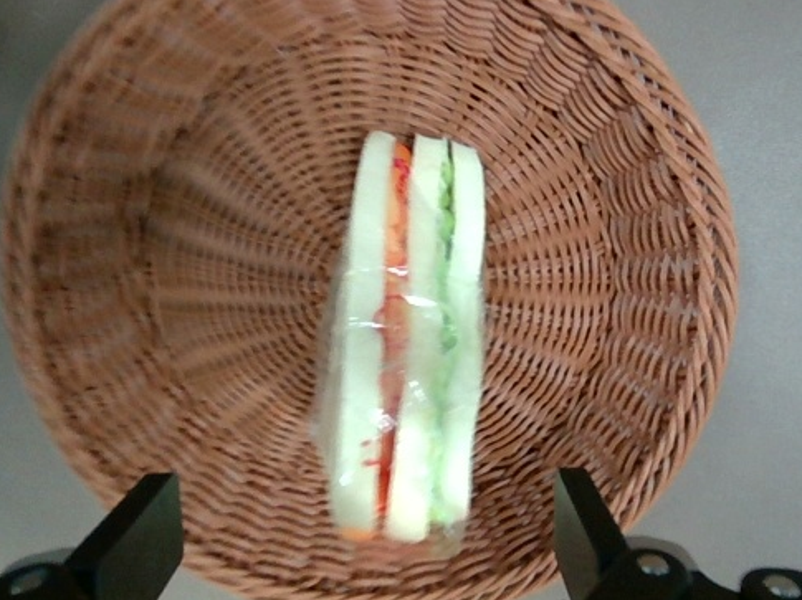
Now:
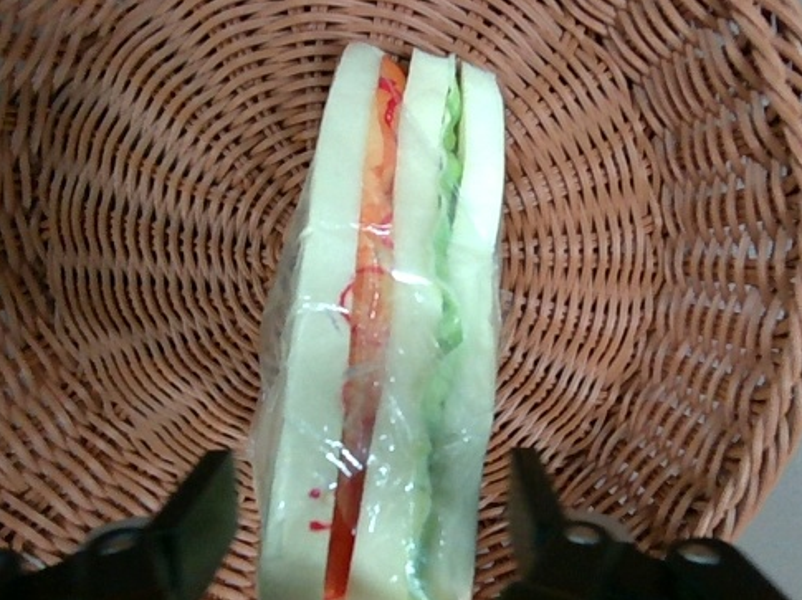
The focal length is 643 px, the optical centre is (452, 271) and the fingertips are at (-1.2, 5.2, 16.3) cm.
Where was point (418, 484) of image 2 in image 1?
[432, 435]
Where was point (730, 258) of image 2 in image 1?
[657, 272]
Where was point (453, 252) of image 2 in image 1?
[450, 282]
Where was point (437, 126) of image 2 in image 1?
[435, 192]
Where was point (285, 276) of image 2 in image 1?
[333, 303]
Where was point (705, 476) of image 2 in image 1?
[647, 435]
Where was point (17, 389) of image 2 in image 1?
[136, 392]
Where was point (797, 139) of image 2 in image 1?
[690, 191]
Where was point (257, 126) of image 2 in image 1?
[305, 191]
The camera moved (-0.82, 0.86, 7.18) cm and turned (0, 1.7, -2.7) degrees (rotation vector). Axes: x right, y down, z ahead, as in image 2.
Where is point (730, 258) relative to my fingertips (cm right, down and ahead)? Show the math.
Same point in image 1: (657, 272)
Lens distortion: small
Without the rotation = (657, 272) rotated by (0, -1.7, 2.7) degrees = (636, 281)
Disparity in x = 636 - 730 = -94 px
Pixels from centre = 636 - 452 = 184 px
Depth = (focal length × move right - pixels from centre × move ahead) / disparity = (643 × (-0.82) - 184 × 7.18) / (-94) = (-527.26 - 1321.12) / (-94) = -1848.38 / (-94) = 19.7 cm
Right of the camera = (x - centre x) × depth / focal length = (730 - 452) × 19.7 / 643 = 8.5 cm
Down from the camera = (y - centre y) × depth / focal length = (258 - 271) × 19.7 / 643 = -0.4 cm
Offset = (right, down, depth) - fingertips = (8.5, -0.4, 19.7) - (-1.2, 5.2, 16.3) = (9.7, -5.6, 3.4) cm
Would the fingertips close on that exact spot? no
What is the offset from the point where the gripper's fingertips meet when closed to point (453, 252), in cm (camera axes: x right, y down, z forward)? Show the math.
Same point in image 1: (450, 282)
Lens distortion: small
Without the rotation = (450, 282) rotated by (0, -1.7, 2.7) degrees = (430, 281)
Disparity in y = 281 - 252 = 29 px
Pixels from centre = 281 - 271 = 10 px
Depth = (focal length × move down - pixels from centre × move ahead) / disparity = (643 × 0.86 - 10 × 7.18) / 29 = (552.98 - 71.8) / 29 = 481.18 / 29 = 16.6 cm
Right of the camera = (x - centre x) × depth / focal length = (453 - 452) × 16.6 / 643 = 0.0 cm
Down from the camera = (y - centre y) × depth / focal length = (252 - 271) × 16.6 / 643 = -0.5 cm
Offset = (right, down, depth) - fingertips = (0.0, -0.5, 16.6) - (-1.2, 5.2, 16.3) = (1.2, -5.7, 0.3) cm
Would the fingertips close on that exact spot? no
